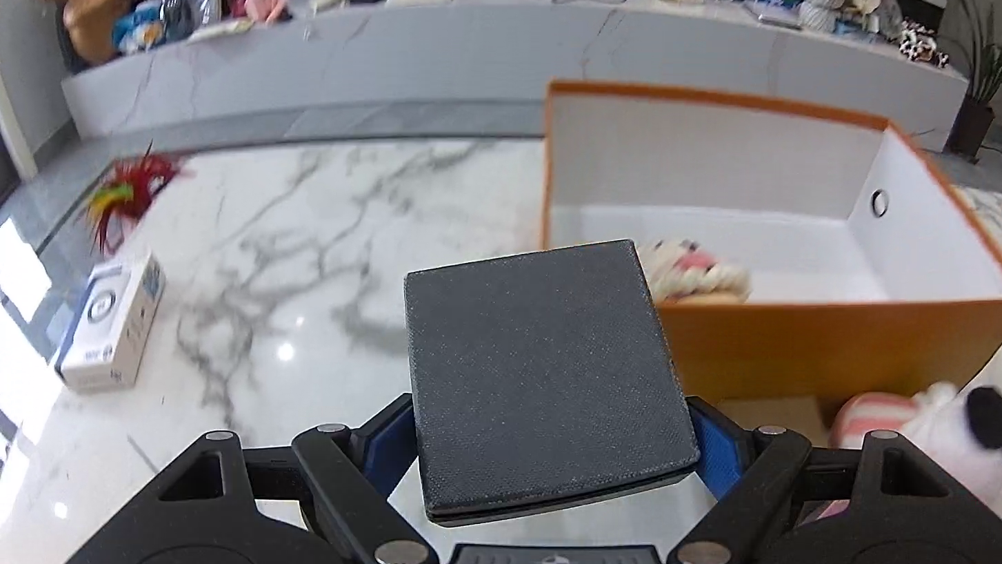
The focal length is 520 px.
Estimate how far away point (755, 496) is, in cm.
7.4
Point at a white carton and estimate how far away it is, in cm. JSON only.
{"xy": [114, 322], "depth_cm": 28.3}
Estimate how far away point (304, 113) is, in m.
1.418
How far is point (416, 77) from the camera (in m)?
1.381
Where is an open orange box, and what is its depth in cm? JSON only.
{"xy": [828, 333], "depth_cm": 21.5}
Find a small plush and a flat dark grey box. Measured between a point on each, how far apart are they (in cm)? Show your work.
Small plush: at (696, 273), depth ≈ 26.0 cm
Flat dark grey box: at (545, 373), depth ≈ 12.1 cm
Offset across the image ≈ 8.0 cm
Depth offset = 26.0 - 12.1 = 13.9 cm
Total distance = √(offset across the image² + depth offset²) = √(8.0² + 13.9²) = 16.0 cm
